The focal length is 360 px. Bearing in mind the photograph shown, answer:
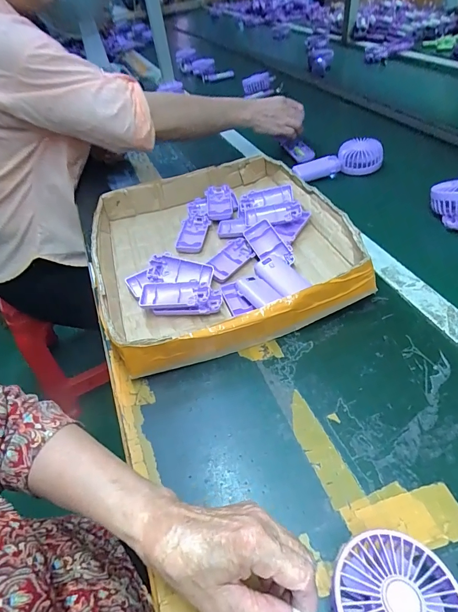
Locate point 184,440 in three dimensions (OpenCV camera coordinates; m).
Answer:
(-0.048, 0.142, 0.385)

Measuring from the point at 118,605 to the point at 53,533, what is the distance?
0.297 ft

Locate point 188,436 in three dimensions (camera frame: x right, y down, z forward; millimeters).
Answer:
(-43, 139, 387)

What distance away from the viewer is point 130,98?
658 millimetres

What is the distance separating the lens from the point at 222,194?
71.5cm

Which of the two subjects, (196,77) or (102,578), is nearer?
(102,578)

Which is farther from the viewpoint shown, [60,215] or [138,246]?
[60,215]

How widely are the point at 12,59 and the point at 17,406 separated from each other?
2.106 feet

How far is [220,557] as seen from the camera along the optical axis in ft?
0.77

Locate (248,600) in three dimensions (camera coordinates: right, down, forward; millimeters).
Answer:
(12, 189, 233)

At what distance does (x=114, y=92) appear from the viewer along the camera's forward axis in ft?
2.22

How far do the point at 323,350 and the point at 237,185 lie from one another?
448mm

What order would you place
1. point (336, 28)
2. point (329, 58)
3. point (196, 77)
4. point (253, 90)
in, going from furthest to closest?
point (336, 28) > point (196, 77) > point (329, 58) > point (253, 90)

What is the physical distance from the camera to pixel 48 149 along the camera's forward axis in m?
0.71

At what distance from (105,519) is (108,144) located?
0.66m

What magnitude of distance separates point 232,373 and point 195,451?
0.10 meters

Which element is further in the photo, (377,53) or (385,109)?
(377,53)

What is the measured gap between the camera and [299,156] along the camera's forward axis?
35.86 inches

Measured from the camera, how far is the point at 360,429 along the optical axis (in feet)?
1.24

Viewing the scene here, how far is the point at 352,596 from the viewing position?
0.25 meters

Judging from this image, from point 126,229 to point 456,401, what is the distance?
0.60 metres

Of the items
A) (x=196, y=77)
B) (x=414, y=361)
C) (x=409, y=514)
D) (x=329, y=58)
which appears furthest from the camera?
(x=196, y=77)

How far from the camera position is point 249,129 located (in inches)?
31.68
